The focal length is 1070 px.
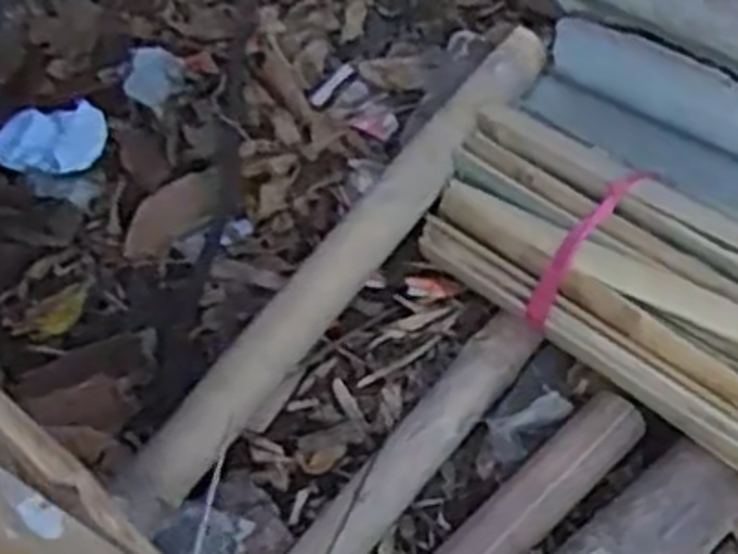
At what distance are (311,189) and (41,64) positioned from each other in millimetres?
324

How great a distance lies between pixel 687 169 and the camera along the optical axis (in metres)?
0.925

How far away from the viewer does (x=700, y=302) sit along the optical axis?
738 mm

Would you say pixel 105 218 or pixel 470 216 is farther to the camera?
pixel 105 218

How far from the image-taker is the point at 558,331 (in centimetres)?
83.4

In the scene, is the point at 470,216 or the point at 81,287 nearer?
the point at 470,216

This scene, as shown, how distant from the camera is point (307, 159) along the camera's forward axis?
112.5 centimetres

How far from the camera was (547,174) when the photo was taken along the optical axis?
0.864 m

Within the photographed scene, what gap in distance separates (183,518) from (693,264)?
0.426m

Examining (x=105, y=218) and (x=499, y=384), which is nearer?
(x=499, y=384)

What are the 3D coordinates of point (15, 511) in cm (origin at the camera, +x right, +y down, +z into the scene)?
(-19.3, 13.5, 66.9)

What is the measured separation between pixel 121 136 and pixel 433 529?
540mm

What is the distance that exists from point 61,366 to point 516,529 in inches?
16.76

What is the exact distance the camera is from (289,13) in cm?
125.1

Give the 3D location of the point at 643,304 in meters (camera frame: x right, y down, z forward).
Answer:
(0.200, 0.018, 0.770)

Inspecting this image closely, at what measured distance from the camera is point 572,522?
32.23 inches

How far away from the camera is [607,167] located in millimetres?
845

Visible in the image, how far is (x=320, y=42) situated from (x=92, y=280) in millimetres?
351

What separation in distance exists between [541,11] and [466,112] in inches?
12.60

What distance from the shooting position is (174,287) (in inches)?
41.75

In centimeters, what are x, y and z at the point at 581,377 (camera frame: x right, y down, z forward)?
(18.0, 8.5, 90.5)
